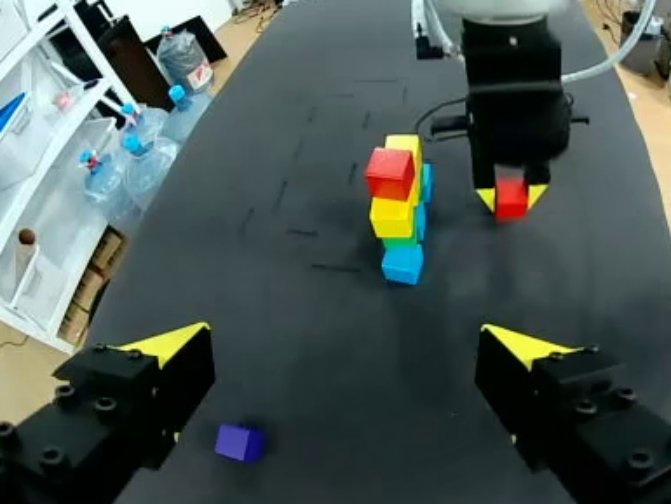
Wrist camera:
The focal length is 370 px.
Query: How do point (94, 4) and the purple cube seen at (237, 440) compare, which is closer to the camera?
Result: purple cube seen at (237, 440)
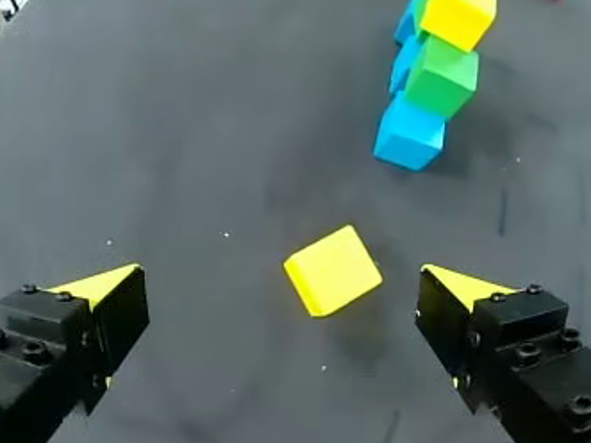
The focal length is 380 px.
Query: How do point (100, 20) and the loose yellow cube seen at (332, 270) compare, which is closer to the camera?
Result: loose yellow cube seen at (332, 270)
